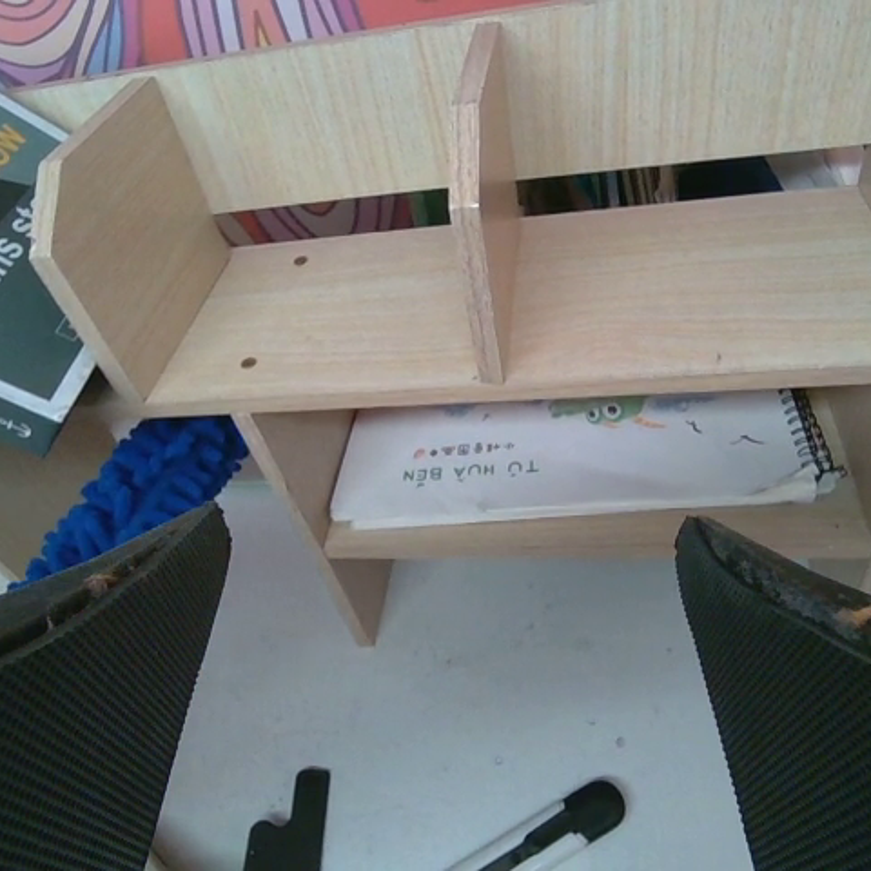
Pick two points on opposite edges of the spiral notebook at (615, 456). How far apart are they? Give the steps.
Actual size ≈ 29.1 cm
Edges: (341, 471), (827, 445)
Size in pixels = √((827 - 341)² + (471 - 445)²) = 487 px
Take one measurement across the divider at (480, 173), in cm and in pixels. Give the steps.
Actual size ≈ 14.3 cm
Edges: (468, 51), (502, 381)
Size in pixels = √((502 - 468)² + (381 - 51)²) = 332 px
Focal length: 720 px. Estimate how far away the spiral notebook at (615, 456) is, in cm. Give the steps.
Distance = focal length · actual size / size in pixels = 720 · 29.1 / 487 = 43.0 cm
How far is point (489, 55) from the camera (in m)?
0.31
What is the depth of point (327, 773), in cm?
46.5
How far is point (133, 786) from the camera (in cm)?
10.8
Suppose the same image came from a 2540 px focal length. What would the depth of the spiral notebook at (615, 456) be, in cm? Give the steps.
Distance = focal length · actual size / size in pixels = 2540 · 29.1 / 487 = 151.8 cm
